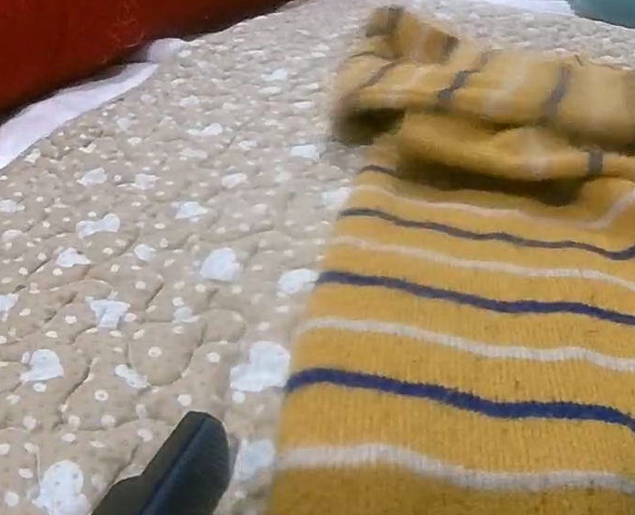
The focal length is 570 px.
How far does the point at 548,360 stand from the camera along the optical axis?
0.428ft

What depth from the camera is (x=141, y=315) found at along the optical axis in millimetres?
156

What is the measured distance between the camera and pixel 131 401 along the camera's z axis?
0.128 m

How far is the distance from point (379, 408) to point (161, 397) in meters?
0.053

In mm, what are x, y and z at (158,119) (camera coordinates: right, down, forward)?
(-89, -73, 296)

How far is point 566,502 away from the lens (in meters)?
0.091

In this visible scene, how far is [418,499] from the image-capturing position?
9.3cm

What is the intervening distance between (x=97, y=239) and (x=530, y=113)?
18.1 cm

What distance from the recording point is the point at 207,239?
19.5 cm

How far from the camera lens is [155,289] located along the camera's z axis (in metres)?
0.168

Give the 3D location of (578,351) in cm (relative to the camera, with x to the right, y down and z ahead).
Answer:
(6.6, 2.4, 13.3)

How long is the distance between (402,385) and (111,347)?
7.7cm

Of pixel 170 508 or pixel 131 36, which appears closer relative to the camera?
pixel 170 508

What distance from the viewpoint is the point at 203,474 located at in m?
0.097

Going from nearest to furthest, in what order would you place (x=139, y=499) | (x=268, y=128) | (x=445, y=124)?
(x=139, y=499)
(x=445, y=124)
(x=268, y=128)

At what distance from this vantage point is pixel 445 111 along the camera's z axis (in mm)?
234

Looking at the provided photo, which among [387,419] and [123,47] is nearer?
[387,419]

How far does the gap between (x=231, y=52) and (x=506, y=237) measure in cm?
27.7

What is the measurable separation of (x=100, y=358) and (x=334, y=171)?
0.444 ft

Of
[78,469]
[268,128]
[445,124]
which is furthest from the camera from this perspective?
[268,128]

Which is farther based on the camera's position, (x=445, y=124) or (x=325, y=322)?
(x=445, y=124)

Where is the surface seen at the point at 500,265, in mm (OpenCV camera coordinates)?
(57, 3, 174)
